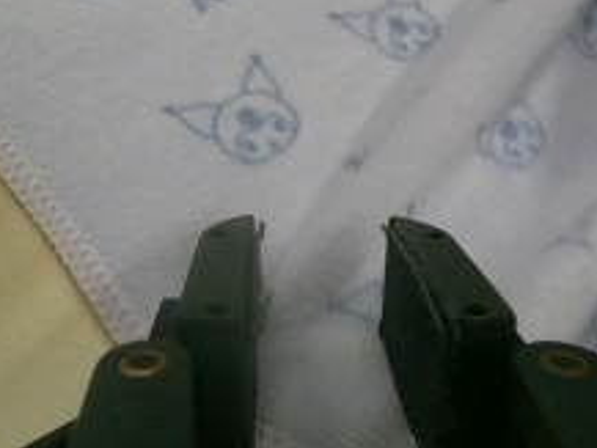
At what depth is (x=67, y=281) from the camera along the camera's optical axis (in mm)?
92

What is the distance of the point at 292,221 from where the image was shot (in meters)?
0.108

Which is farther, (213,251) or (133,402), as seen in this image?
(213,251)

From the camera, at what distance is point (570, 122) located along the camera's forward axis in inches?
6.24

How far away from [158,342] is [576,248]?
9.3cm

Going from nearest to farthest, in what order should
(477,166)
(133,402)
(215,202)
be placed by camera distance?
(133,402) < (215,202) < (477,166)

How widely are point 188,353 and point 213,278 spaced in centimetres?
1.4

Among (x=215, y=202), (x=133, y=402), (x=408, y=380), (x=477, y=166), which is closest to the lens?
(x=133, y=402)

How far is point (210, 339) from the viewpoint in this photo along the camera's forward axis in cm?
7.0

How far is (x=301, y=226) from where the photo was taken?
108mm

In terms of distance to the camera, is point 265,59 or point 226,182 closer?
point 226,182

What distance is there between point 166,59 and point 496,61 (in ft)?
0.267

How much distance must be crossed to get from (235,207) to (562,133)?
0.093m

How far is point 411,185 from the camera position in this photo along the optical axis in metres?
0.121

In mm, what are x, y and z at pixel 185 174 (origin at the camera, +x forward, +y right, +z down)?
(108, -21, -9)

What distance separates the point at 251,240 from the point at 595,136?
111 mm

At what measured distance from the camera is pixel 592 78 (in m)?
0.171

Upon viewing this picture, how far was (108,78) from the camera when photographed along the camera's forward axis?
117 millimetres

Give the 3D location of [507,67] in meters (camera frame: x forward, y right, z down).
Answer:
(0.152, 0.052, -0.039)

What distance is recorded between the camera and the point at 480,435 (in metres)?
0.074

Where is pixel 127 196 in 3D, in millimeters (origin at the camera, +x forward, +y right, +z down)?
(101, -29, -5)

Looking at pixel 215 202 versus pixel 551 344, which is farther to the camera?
pixel 215 202
